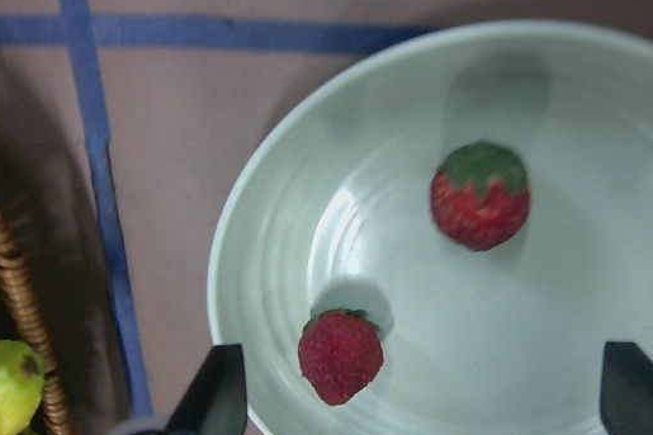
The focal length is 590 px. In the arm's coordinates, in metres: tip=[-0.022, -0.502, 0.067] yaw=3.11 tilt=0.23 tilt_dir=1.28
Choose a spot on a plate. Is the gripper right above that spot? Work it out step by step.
Plate: at (643, 246)
Spot straight below the gripper: (424, 250)
Offset right in the picture ≈ 0.075 m
Offset up in the picture ≈ 0.003 m
Picture right, in the arm's axes = (cos(yaw), sin(yaw)) = (cos(3.11), sin(3.11)) = (-1.000, 0.032)
Picture up, in the arm's axes = (-sin(yaw), cos(yaw)) = (-0.032, -1.000)
Move = offset right × picture right + offset up × picture up = 0.075 × (-1.000, 0.032) + 0.003 × (-0.032, -1.000) = (-0.075, -0.001) m
Target = tip + move = (-0.022, -0.502) + (-0.075, -0.001) = (-0.097, -0.503) m
Length of the move = √((-0.075)² + (-0.001)²) = 0.075 m
Lined up (within 0.02 m)? 0.075 ≥ 0.02, so no
